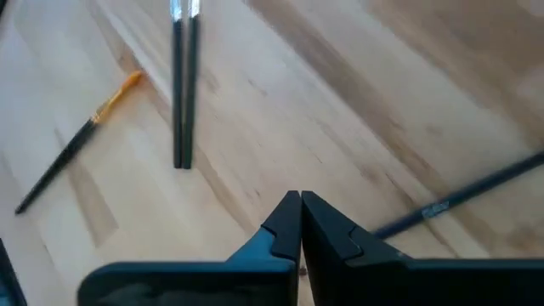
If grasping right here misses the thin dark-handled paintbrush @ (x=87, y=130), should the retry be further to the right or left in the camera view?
Left.
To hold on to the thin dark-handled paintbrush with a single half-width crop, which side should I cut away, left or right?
Right.
